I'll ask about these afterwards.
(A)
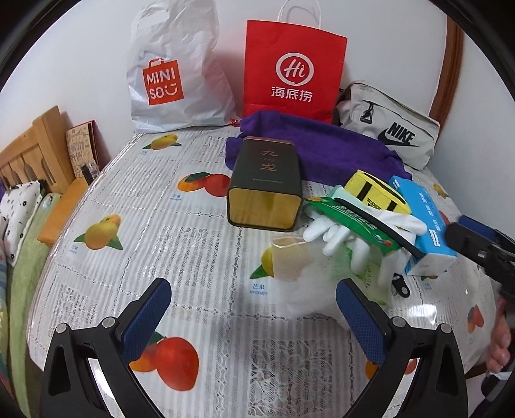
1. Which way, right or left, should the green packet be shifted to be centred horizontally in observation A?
Left
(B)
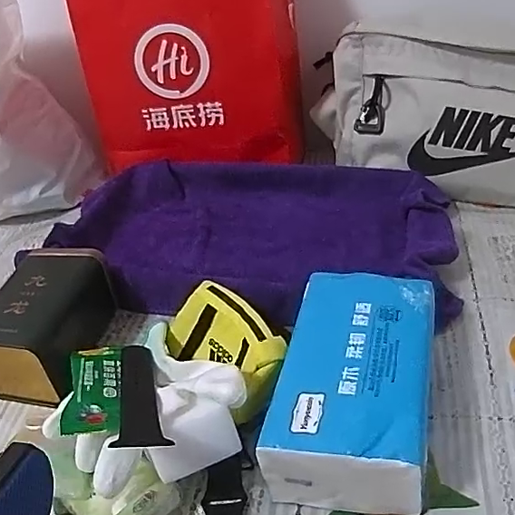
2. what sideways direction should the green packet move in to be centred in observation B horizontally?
Right
